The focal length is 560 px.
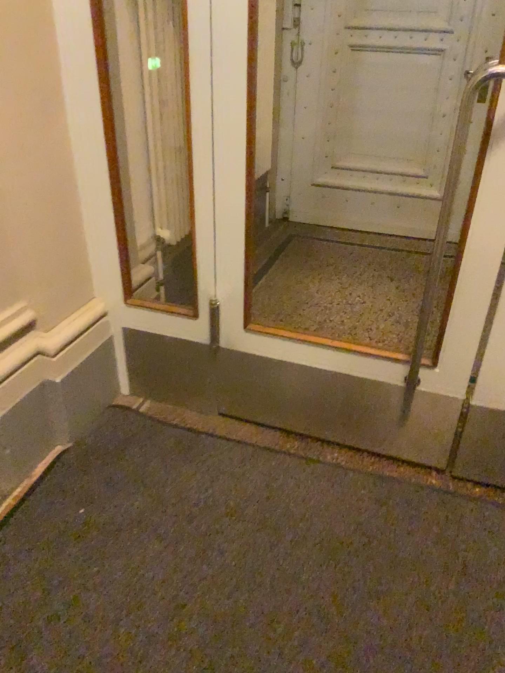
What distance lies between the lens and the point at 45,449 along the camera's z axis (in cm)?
192

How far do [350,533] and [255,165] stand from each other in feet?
8.69

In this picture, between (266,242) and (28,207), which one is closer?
(28,207)

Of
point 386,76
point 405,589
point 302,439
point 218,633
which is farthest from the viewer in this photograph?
point 386,76

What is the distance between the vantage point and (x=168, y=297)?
2.81 m

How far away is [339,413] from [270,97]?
2540 millimetres

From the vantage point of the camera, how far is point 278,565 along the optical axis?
62.1 inches

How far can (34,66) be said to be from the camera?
5.10 ft

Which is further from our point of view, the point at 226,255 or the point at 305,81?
the point at 305,81

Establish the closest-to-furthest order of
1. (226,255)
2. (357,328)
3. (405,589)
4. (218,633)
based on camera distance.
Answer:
(218,633), (405,589), (226,255), (357,328)

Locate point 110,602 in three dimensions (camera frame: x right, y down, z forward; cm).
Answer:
(-37, 71, 147)

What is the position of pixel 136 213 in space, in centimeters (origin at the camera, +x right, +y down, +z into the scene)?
(-50, -51, 243)

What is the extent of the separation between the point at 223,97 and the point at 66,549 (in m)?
1.35

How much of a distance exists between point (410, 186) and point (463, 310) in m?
2.34

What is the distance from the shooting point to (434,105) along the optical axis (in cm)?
341

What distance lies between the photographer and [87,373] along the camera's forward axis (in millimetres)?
2012

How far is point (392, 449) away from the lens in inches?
74.9

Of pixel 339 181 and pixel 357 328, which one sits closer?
pixel 357 328

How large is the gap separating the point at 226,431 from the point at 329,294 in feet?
4.28

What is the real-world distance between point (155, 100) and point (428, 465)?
1.75m

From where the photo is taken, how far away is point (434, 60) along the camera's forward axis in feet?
10.8

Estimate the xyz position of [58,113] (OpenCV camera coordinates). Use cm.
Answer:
(-57, -64, 165)

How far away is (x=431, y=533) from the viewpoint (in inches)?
66.8
